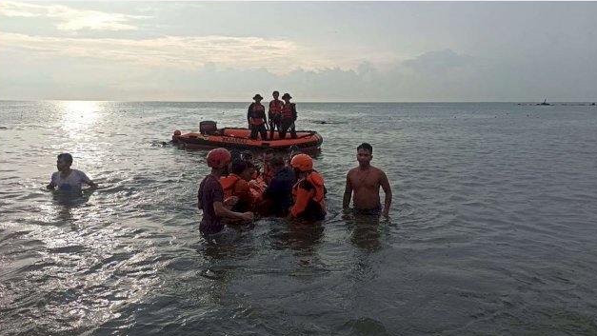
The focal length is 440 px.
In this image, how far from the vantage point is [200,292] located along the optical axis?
552 cm

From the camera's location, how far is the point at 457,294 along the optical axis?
5520mm

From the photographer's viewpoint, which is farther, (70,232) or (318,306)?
(70,232)

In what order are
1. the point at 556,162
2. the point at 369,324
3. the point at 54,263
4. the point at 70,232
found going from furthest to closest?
the point at 556,162, the point at 70,232, the point at 54,263, the point at 369,324

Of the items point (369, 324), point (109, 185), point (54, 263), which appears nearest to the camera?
point (369, 324)

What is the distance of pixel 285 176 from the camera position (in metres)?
8.57

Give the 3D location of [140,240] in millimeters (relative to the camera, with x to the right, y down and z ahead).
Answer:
(-2747, 1258, 7602)

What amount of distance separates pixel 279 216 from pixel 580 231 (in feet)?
18.9

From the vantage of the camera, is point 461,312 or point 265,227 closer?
point 461,312

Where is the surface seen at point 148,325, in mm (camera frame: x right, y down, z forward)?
(-1612, 1683, 4688)

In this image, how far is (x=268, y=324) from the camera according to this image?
4.75 metres

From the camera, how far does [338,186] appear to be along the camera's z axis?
13012 millimetres

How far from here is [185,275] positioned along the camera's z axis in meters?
6.06

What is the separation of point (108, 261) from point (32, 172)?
10.7 metres

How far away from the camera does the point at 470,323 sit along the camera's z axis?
480cm

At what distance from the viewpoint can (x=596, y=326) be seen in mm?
4759

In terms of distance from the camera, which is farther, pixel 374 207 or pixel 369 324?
pixel 374 207

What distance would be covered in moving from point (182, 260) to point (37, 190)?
24.4 feet

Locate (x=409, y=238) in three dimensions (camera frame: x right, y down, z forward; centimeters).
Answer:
(199, 126, 785)

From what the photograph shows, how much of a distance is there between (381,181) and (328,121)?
55787 millimetres

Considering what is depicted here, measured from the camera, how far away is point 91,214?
928 centimetres

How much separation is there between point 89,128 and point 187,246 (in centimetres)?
4361

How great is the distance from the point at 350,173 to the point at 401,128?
130 feet
